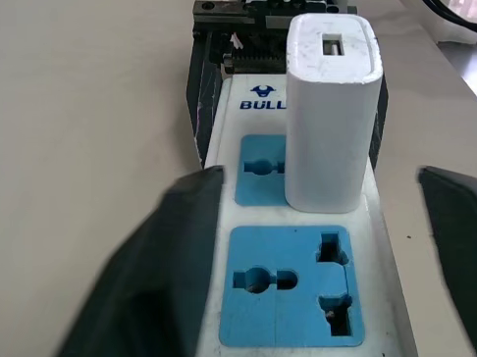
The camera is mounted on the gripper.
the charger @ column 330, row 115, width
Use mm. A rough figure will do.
Best guess: 24 mm.

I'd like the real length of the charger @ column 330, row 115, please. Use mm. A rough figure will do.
I make the charger @ column 330, row 115 about 65 mm.

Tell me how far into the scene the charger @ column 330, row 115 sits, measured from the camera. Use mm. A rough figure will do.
100 mm, roughly.

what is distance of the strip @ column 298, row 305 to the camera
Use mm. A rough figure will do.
Depth: 100 mm.

